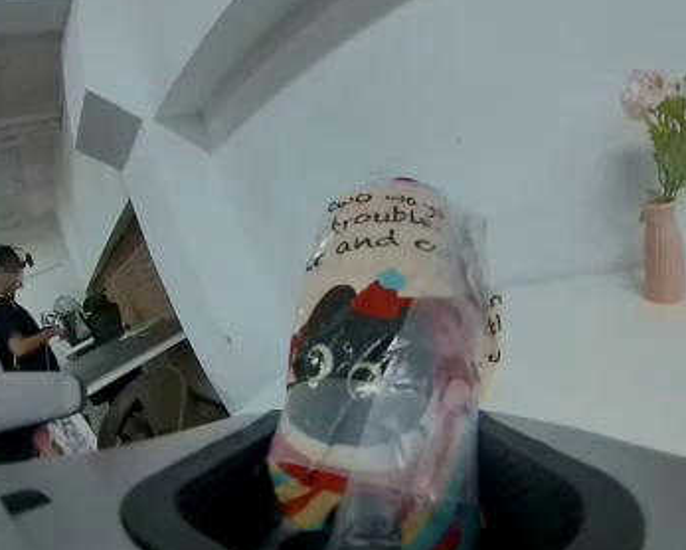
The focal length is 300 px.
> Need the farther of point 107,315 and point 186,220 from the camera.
Point 107,315
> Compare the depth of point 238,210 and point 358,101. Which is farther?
Point 238,210
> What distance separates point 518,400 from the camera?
Around 258 mm
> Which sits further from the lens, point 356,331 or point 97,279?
Point 97,279
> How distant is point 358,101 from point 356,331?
Around 601 mm
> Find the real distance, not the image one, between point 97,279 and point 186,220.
Around 3816 mm
